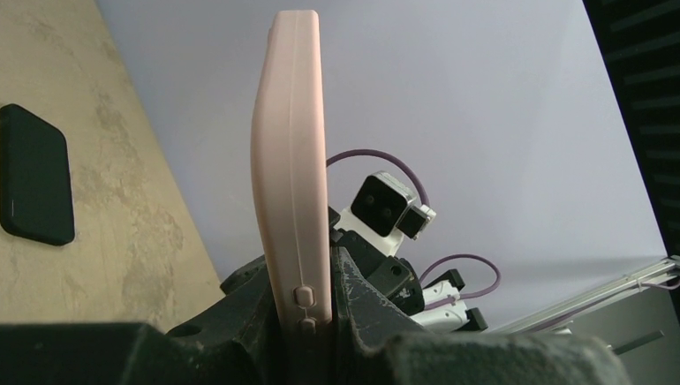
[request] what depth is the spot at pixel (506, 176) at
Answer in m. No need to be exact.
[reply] 0.81
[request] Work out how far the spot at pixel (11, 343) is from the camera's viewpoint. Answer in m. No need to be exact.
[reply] 0.03
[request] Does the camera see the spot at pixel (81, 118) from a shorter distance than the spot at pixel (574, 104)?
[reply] Yes.
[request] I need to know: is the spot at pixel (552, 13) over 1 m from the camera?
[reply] No.
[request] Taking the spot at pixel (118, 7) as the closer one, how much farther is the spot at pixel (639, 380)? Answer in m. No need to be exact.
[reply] 1.96
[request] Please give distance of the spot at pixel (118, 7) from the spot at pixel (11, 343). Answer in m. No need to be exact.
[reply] 0.93
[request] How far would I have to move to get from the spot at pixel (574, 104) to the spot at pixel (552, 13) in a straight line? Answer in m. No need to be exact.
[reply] 0.19
